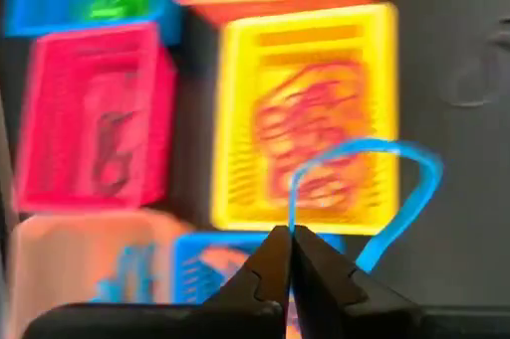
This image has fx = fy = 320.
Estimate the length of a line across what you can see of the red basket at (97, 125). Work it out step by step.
True span ≈ 12.1 cm
Edges: (25, 113), (170, 123)
Apparent span = sqrt((170 - 25)^2 + (123 - 113)^2) = 145 px
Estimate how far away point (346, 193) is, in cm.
25.3
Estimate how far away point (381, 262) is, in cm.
24.5
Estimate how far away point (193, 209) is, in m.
0.287
